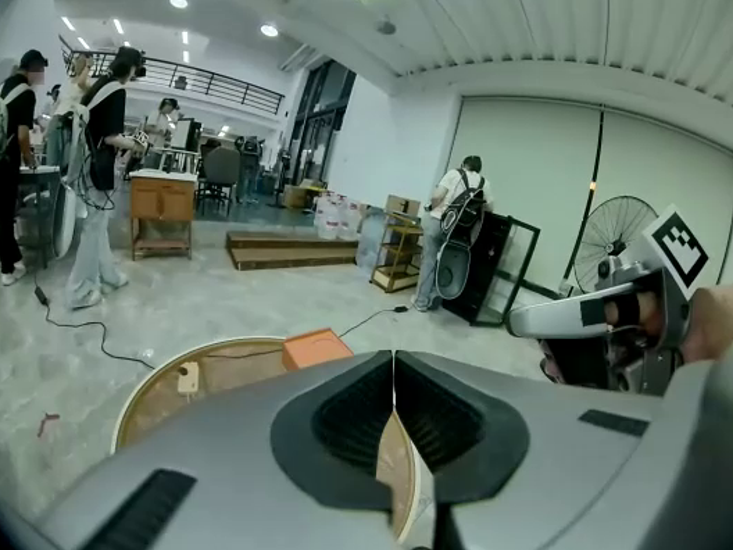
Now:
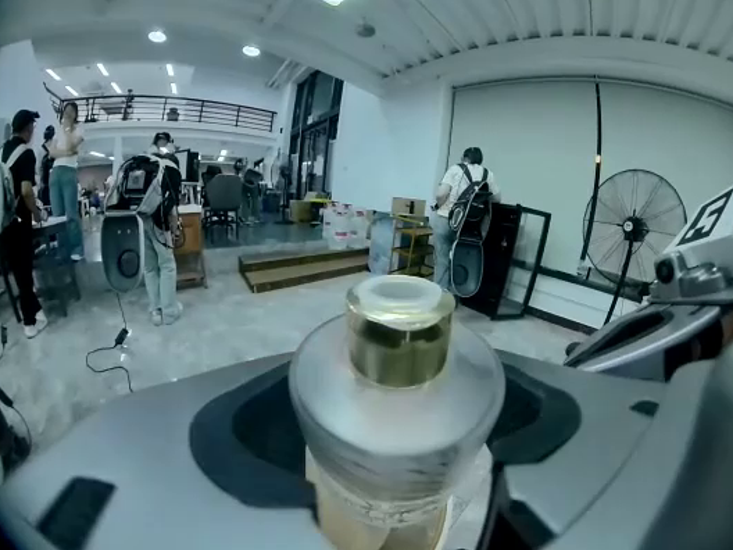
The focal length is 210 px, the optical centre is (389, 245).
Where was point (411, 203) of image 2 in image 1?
[406, 203]
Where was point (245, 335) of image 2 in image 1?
[223, 309]
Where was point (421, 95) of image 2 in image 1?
[430, 99]
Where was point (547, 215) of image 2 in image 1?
[536, 231]
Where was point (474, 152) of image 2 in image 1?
[474, 160]
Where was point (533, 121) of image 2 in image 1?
[535, 139]
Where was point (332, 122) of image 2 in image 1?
[338, 114]
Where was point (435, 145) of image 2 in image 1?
[437, 149]
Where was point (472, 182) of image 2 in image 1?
[468, 188]
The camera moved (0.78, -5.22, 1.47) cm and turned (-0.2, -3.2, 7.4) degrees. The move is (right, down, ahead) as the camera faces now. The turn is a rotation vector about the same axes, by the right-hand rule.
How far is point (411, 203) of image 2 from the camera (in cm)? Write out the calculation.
In image 1: (406, 203)
Lens distortion: small
Corrected for the turn = (406, 203) rotated by (0.2, 3.2, -7.4) degrees = (412, 199)
Shift in y = 199 - 203 = -4 px, too small to triangulate
Estimated depth ≈ 274.4 cm
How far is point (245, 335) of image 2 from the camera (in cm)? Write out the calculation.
In image 1: (223, 309)
Lens distortion: too large to triangulate
Estimated depth ≈ 121.2 cm
